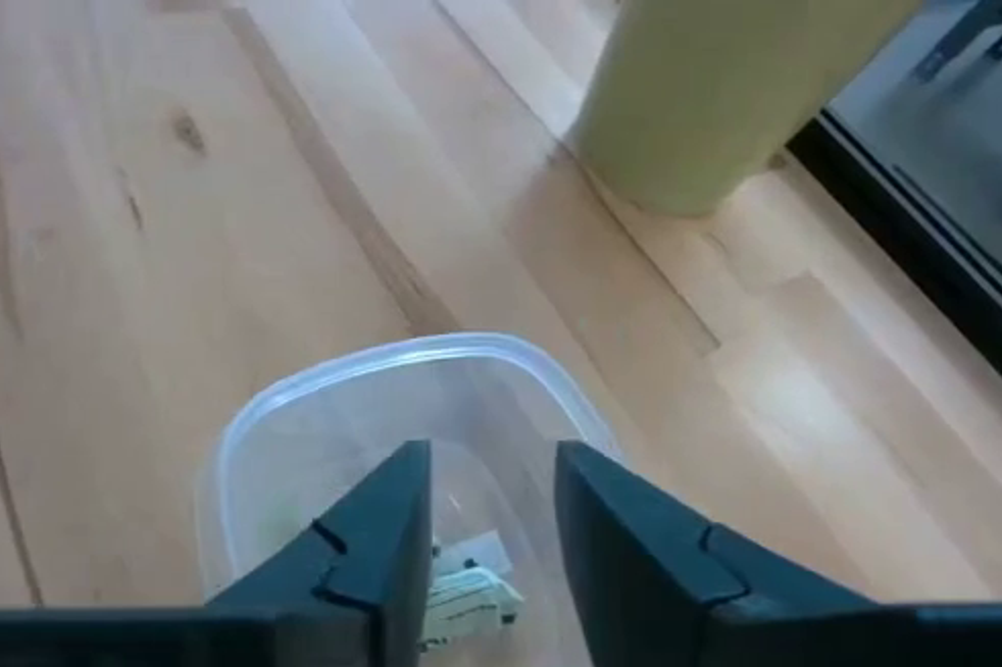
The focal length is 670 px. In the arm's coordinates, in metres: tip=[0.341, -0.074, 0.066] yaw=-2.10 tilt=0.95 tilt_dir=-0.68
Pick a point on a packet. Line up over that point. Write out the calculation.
Packet: pixel (462, 582)
Going straight down, the gripper lands at: (421, 595)
Error right in the picture ≈ 0.009 m
Error up in the picture ≈ 0.002 m
Picture right, in the arm's axes = (cos(yaw), sin(yaw)) = (cos(-2.10), sin(-2.10)) = (-0.505, -0.863)
Picture up, in the arm's axes = (-sin(yaw), cos(yaw)) = (0.863, -0.505)
Move = error right × picture right + error up × picture up = 0.009 × (-0.505, -0.863) + 0.002 × (0.863, -0.505) = (-0.003, -0.009) m
New position = tip + move = (0.341, -0.074) + (-0.003, -0.009) = (0.338, -0.083) m
Distance to move = √((-0.003)² + (-0.009)²) = 0.009 m
Lined up before moving (within 0.02 m)? 0.009 < 0.02, so yes
